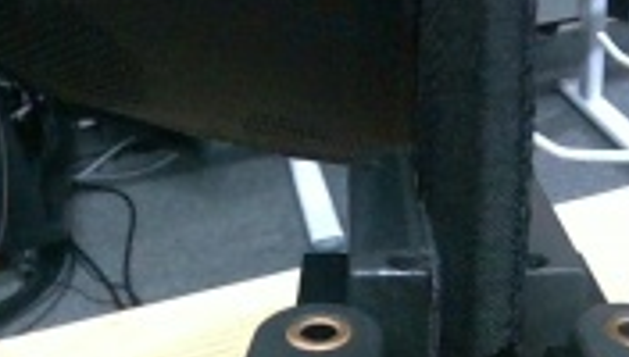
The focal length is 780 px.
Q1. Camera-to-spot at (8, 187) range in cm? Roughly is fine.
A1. 145 centimetres

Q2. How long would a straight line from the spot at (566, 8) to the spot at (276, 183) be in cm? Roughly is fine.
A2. 77 centimetres

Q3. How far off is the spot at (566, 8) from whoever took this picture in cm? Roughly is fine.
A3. 171 centimetres

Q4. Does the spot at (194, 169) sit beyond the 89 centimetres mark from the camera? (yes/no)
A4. yes

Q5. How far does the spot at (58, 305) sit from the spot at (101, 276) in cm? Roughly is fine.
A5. 10 centimetres

